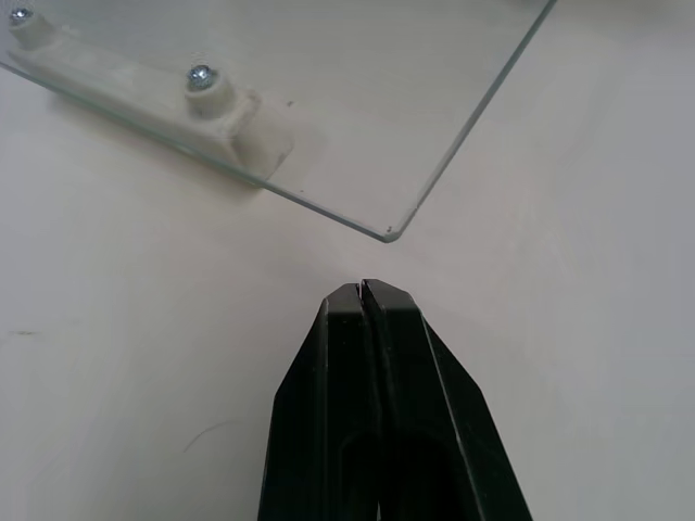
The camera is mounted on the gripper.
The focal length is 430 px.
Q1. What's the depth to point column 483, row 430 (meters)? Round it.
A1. Looks like 0.06 meters.

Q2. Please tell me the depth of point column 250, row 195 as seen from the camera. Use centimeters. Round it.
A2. 14 centimeters from the camera.

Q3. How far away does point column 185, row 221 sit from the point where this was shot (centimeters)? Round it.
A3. Depth: 14 centimeters.

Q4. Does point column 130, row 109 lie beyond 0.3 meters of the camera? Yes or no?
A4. No.

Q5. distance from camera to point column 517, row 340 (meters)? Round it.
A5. The camera is 0.11 meters from point column 517, row 340.

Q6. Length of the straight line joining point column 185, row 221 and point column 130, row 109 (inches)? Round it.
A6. ~2 inches

